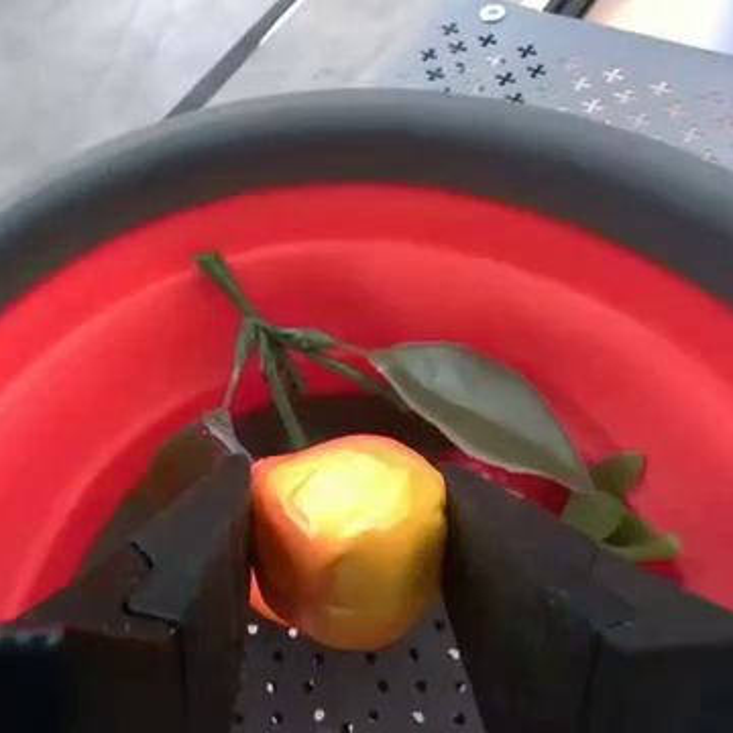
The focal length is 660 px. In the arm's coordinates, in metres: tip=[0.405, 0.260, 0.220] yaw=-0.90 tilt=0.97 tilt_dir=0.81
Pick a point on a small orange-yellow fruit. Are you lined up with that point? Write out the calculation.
Small orange-yellow fruit: at (351, 540)
Going straight down, the gripper lands at: (343, 487)
Gap right in the image ≈ 0.003 m
Gap up in the image ≈ -0.016 m
Image right, in the arm's axes = (cos(yaw), sin(yaw)) = (cos(-0.90), sin(-0.90)) = (0.622, -0.783)
Image up, in the arm's axes = (-sin(yaw), cos(yaw)) = (0.783, 0.622)
Move = gap right · image right + gap up · image up = 0.003 · (0.622, -0.783) + (-0.016) · (0.783, 0.622) = (-0.011, -0.012) m
Target = tip + move = (0.405, 0.260) + (-0.011, -0.012) = (0.394, 0.248) m
Length of the move = √((-0.011)² + (-0.012)²) = 0.016 m
Lined up (within 0.02 m)? 0.016 < 0.02, so yes
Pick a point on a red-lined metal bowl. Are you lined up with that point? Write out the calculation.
Red-lined metal bowl: at (235, 151)
Going straight down, the gripper lands at: (343, 487)
Gap right in the image ≈ -0.016 m
Gap up in the image ≈ 0.062 m
Image right, in the arm's axes = (cos(yaw), sin(yaw)) = (cos(-0.90), sin(-0.90)) = (0.622, -0.783)
Image up, in the arm's axes = (-sin(yaw), cos(yaw)) = (0.783, 0.622)
Move = gap right · image right + gap up · image up = -0.016 · (0.622, -0.783) + 0.062 · (0.783, 0.622) = (0.039, 0.051) m
Target = tip + move = (0.405, 0.260) + (0.039, 0.051) = (0.444, 0.311) m
Length of the move = √(0.039² + 0.051²) = 0.064 m
Lined up (within 0.02 m)? 0.064 ≥ 0.02, so no
